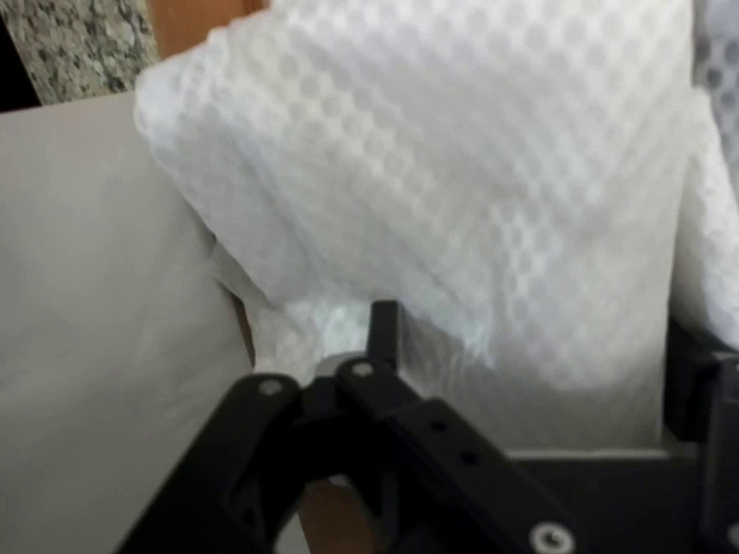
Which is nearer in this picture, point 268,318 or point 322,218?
point 322,218

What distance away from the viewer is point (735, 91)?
0.353 ft

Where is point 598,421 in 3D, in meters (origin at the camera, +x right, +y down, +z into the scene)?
(0.055, 0.035, 0.132)

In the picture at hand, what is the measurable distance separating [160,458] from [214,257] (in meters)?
0.081

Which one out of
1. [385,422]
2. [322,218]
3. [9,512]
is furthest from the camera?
[9,512]

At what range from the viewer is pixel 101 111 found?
20.4 centimetres

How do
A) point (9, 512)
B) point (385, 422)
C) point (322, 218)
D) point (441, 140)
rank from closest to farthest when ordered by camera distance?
point (385, 422), point (441, 140), point (322, 218), point (9, 512)

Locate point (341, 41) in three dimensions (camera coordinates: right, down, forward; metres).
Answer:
(-0.006, -0.051, 0.123)

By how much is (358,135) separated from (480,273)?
0.143 ft

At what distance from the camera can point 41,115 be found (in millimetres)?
191

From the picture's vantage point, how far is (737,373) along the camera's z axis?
0.369 feet

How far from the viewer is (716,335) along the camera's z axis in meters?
0.125

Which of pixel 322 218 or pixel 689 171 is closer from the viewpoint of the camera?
pixel 689 171

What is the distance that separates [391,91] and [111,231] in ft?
0.424

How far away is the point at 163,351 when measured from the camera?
22.5 cm

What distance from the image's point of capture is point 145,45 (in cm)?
28.6

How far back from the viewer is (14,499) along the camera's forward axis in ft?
0.620

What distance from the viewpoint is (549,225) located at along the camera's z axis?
0.395 ft

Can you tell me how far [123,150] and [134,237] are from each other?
0.102 feet

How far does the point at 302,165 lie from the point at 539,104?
59 mm

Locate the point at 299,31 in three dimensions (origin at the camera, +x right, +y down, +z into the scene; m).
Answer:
(-0.015, -0.055, 0.127)

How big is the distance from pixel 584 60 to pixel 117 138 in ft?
0.542

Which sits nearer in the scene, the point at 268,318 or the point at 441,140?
the point at 441,140
